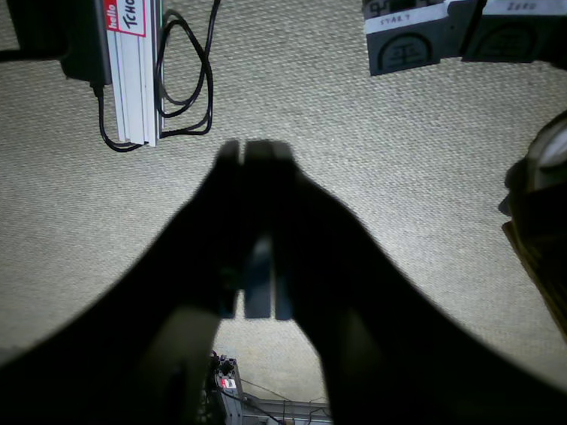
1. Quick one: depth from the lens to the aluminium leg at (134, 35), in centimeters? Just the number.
50.4
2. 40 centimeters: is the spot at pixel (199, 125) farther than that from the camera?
yes
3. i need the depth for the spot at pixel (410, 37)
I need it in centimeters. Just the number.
51.2
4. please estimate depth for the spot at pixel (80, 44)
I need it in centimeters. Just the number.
51.7
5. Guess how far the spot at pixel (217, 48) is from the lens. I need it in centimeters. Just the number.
57.2
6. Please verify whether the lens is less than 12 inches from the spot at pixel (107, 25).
no
